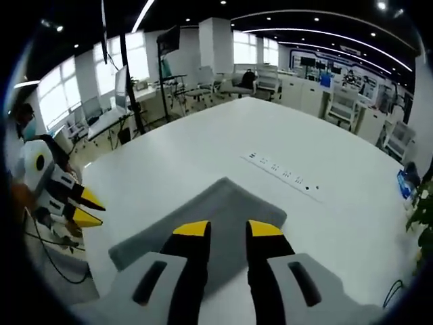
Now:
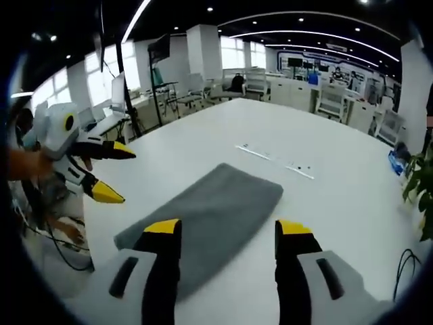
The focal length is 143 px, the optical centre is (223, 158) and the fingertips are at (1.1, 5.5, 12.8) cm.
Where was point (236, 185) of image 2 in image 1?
[236, 206]
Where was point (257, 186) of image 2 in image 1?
[258, 208]
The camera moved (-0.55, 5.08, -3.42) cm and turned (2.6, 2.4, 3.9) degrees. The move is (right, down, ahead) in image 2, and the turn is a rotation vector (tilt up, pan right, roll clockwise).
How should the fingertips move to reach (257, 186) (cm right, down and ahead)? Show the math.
Match in image 1: (258, 208)
Lens distortion: small
With the camera's turn undone = (258, 208) rotated by (-2.6, -2.4, -3.9) degrees = (256, 213)
Parallax in y = 213 - 186 = 27 px
Pixels from centre = 213 - 158 = 55 px
Depth = (focal length * move down - pixels from centre * move ahead) / parallax = (143 * 5.08 - 55 * (-3.42)) / 27 = (726.44 - (-188.1)) / 27 = 914.54 / 27 = 33.9 cm
Right of the camera ~ 8.4 cm
Down from the camera ~ 6.8 cm
From the fingertips = (right, down, depth) - fingertips = (8.4, 6.8, 33.9) - (1.1, 5.5, 12.8) = (7.3, 1.3, 21.1) cm
If I closed now, would that point be between the fingertips? no
